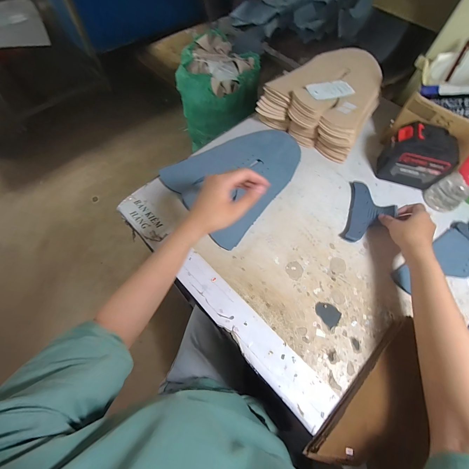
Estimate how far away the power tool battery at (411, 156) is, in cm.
50.0
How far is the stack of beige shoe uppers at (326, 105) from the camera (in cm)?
58.0
